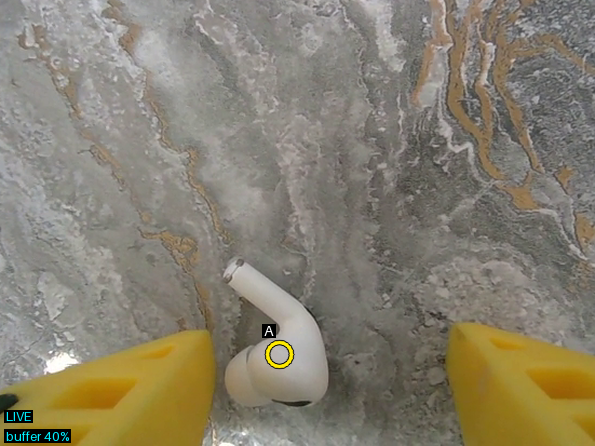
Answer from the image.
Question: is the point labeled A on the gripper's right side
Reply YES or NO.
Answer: NO

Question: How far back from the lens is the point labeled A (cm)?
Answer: approximately 8.5 centimeters

